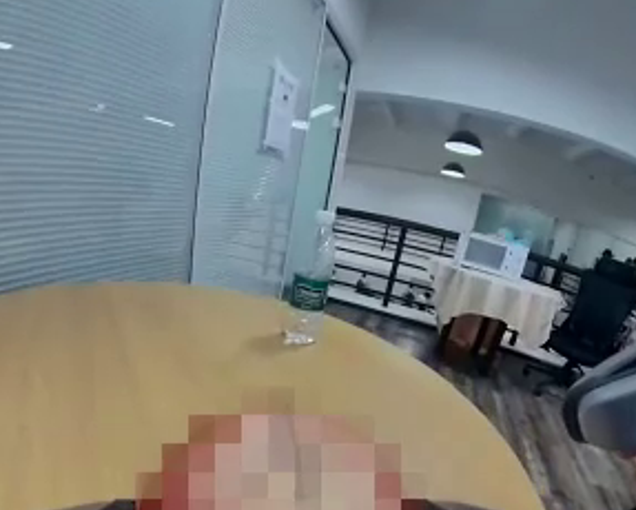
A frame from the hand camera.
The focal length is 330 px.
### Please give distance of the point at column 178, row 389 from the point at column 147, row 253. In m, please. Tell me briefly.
approx 0.89 meters

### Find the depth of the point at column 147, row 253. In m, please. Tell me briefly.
Around 1.11 meters.

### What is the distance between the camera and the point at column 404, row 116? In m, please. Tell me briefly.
Somewhere near 4.60 meters.

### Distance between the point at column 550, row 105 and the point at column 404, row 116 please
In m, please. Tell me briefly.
It comes to 2.01 meters.

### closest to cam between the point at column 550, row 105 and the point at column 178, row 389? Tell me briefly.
The point at column 178, row 389 is closest.

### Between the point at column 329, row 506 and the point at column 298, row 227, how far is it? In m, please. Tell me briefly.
Roughly 2.59 meters.

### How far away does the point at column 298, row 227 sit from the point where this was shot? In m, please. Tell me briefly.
It's about 2.62 meters away.

